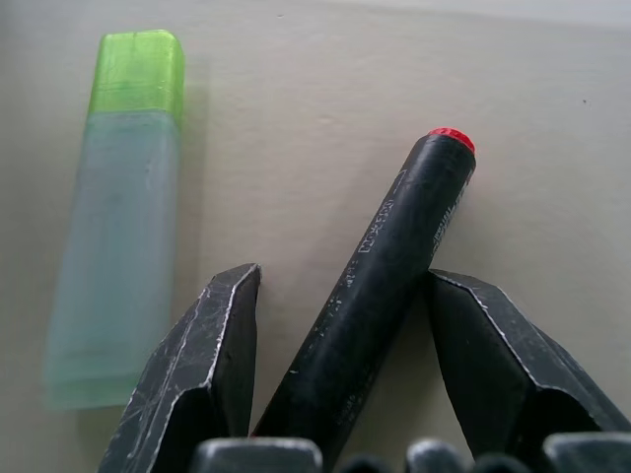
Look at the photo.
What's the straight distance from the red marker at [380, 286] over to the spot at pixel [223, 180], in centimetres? About 5.8cm.
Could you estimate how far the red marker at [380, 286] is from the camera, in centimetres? 8.6cm.
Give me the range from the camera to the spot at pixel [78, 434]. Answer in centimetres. Estimated at 8.7cm.
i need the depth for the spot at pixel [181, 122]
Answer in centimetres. The camera is 12.3cm from the spot at pixel [181, 122].
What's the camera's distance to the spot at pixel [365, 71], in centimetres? I'd say 13.4cm.
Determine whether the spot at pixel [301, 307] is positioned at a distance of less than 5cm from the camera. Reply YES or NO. NO.
